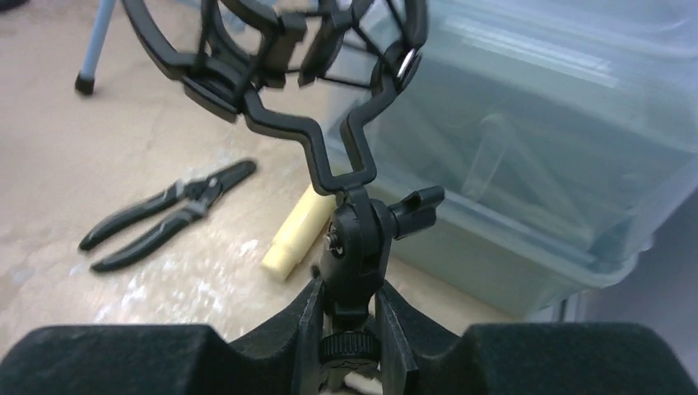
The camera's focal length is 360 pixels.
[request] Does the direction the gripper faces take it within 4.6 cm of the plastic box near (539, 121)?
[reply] No.
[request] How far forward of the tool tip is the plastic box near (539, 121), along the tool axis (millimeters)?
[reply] About 69 mm.
